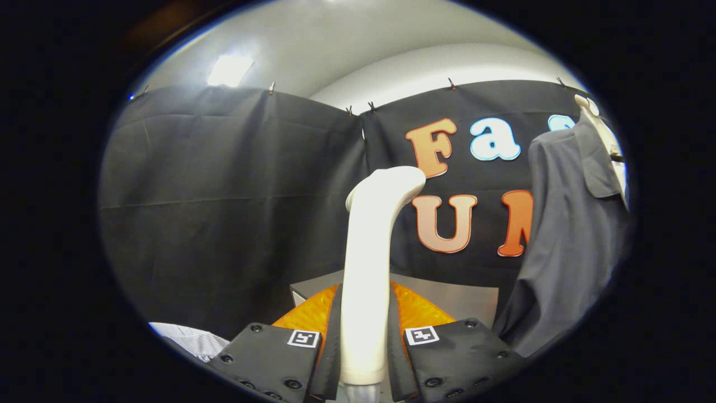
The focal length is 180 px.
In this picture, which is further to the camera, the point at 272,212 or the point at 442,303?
the point at 272,212

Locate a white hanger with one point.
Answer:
[587,106]

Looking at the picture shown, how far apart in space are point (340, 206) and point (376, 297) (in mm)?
915

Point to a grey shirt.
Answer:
(570,235)

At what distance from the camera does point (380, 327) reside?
0.273 ft

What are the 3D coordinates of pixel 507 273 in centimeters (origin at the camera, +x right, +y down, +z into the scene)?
(68.7, 35.2, 61.5)

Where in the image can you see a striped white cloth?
(190, 338)

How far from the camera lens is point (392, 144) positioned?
3.540ft

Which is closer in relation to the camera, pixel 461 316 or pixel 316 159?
pixel 461 316

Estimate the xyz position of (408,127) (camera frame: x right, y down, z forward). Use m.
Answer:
(0.280, -0.568, 0.991)

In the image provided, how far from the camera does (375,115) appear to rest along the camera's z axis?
1150mm

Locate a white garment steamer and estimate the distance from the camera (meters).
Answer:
[368,263], 0.119 meters

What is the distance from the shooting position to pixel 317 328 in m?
0.07

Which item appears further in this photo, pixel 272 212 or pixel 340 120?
pixel 340 120

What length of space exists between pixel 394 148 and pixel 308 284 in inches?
38.11

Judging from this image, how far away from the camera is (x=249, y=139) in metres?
0.64

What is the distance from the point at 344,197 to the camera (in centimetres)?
102.9

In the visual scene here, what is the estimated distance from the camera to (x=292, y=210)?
2.629 feet

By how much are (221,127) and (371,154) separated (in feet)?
3.03

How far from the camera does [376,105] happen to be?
4.317ft

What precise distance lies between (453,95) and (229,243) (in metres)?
1.39
